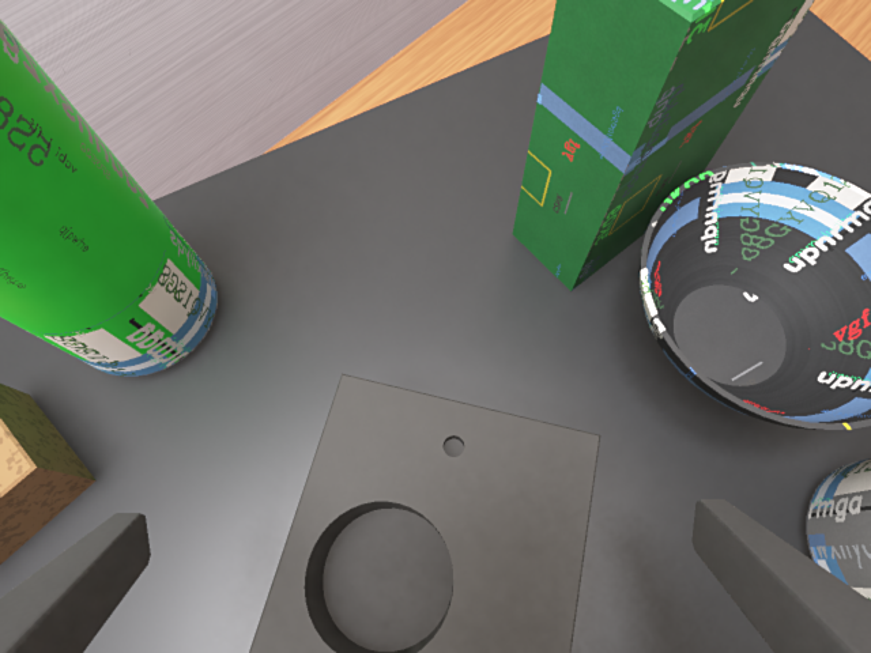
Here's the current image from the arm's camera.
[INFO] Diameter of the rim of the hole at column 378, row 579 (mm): 36
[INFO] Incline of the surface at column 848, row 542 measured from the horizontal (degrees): 90
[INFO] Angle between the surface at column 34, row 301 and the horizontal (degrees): 90
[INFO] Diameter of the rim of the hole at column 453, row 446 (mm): 6
